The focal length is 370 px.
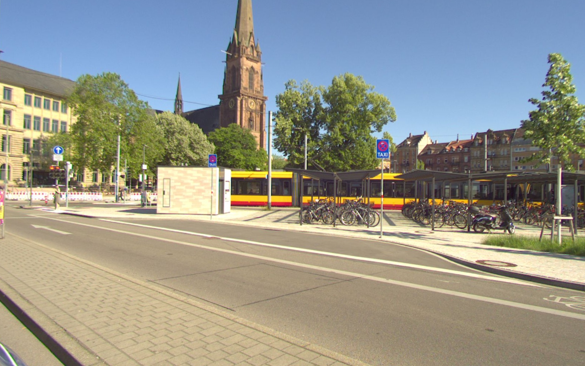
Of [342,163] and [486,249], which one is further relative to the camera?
[342,163]

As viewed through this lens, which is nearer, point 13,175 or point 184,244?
point 184,244

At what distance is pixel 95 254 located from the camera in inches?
344

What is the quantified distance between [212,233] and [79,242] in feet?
14.2

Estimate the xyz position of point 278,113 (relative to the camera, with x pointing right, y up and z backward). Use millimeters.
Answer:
(-2405, 12020, -66245)

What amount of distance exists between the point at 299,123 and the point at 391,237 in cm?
5170

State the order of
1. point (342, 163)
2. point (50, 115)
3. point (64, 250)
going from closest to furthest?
point (64, 250), point (342, 163), point (50, 115)

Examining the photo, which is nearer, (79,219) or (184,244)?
(184,244)

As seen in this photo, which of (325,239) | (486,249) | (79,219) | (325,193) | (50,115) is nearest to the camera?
(486,249)

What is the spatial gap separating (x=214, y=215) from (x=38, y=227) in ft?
29.5

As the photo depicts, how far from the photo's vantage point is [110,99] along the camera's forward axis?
65.3 meters

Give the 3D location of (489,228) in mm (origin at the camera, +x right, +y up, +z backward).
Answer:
(8028, -1805, -14830)

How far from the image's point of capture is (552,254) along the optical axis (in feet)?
30.7

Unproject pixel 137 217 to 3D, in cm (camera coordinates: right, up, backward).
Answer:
(-861, -183, -2125)

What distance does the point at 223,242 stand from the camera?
37.8 ft

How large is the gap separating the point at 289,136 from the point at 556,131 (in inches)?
1951

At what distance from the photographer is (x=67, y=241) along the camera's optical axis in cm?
1111

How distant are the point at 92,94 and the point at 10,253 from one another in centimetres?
6315

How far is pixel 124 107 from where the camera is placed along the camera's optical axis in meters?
63.6

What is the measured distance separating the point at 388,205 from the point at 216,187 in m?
16.0

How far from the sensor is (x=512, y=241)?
11324mm

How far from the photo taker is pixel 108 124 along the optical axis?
205ft

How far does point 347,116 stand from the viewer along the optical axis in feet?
203
